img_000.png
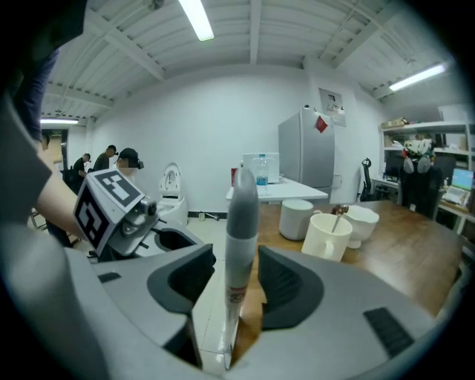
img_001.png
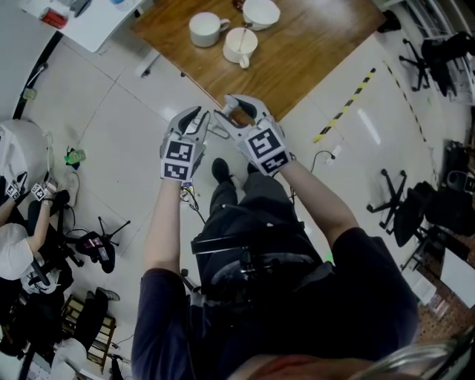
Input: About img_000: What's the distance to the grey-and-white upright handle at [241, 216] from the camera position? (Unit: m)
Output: roughly 0.06 m
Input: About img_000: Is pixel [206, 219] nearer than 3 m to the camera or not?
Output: yes
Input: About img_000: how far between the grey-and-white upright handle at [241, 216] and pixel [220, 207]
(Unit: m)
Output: roughly 1.85 m
